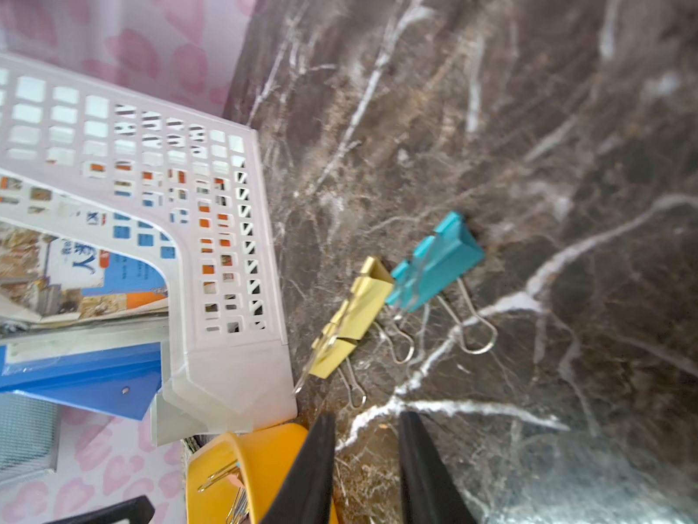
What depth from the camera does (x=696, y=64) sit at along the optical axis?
8.6 centimetres

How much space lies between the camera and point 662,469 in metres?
0.089

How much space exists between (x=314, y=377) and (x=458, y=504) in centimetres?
20.9

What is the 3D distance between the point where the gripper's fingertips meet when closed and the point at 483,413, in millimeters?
74

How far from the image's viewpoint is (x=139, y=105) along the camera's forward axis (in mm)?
306

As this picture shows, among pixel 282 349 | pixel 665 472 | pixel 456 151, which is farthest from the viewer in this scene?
pixel 282 349

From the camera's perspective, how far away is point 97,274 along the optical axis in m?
0.329

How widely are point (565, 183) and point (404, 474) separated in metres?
0.114

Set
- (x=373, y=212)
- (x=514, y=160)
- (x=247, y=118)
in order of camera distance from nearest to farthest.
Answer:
(x=514, y=160)
(x=373, y=212)
(x=247, y=118)

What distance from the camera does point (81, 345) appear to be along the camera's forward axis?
33.2 cm

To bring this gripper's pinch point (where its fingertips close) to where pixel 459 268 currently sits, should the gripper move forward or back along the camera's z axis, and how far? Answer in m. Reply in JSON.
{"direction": "forward", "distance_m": 0.044}

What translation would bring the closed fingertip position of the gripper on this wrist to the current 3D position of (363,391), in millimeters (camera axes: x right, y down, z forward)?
(6, 33, 110)

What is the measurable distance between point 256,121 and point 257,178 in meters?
0.081

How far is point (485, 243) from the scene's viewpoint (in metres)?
0.137

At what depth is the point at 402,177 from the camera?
181mm

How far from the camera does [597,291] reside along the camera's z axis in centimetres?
10.3

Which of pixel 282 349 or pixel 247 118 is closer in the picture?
pixel 282 349

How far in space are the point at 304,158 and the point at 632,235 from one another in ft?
0.804

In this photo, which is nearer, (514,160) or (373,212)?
(514,160)

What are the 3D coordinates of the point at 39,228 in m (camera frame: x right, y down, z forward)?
(-0.293, -0.029, 0.291)

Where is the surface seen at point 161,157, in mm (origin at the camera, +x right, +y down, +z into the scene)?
(-185, -96, 299)

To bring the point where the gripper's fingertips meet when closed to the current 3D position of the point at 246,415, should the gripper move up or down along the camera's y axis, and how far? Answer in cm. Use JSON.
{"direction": "down", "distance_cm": 7.1}

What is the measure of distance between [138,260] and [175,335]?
0.098m

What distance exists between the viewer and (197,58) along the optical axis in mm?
466

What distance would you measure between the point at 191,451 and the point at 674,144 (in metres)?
0.745

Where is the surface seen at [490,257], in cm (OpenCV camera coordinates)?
(6.7, -0.2, 13.5)

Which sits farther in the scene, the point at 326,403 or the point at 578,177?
the point at 326,403
